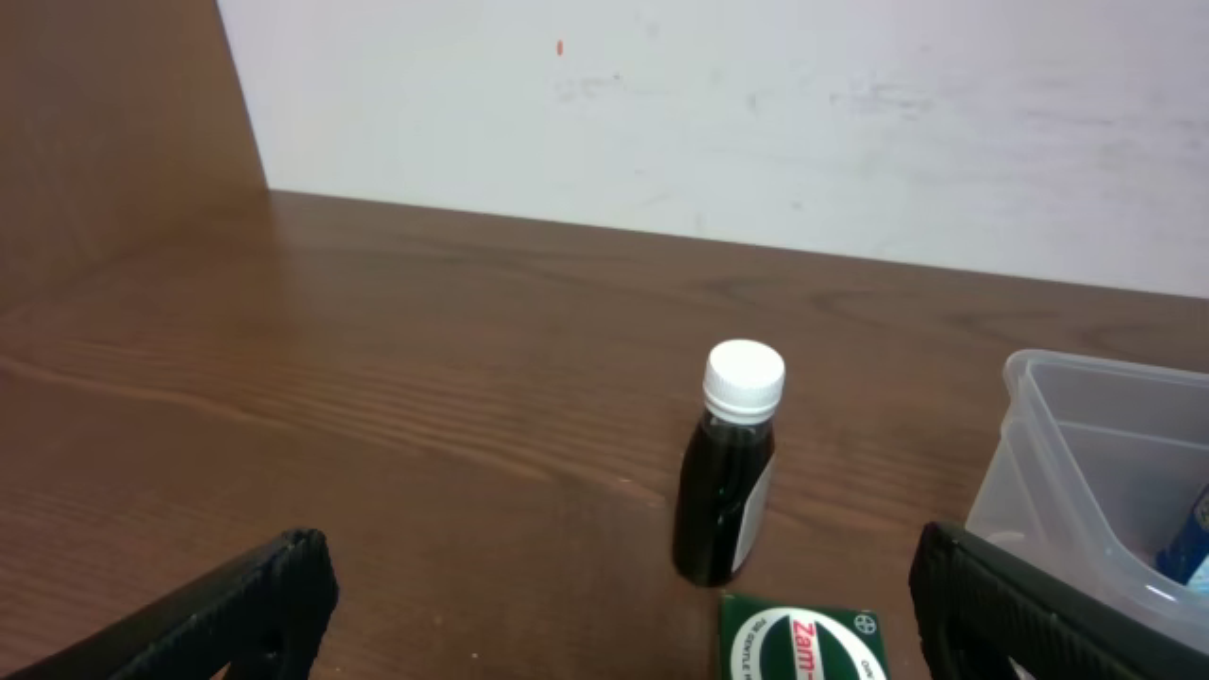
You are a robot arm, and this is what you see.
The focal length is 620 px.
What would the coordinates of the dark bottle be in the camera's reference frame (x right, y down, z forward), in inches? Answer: (1.8, 1.8, 9.6)
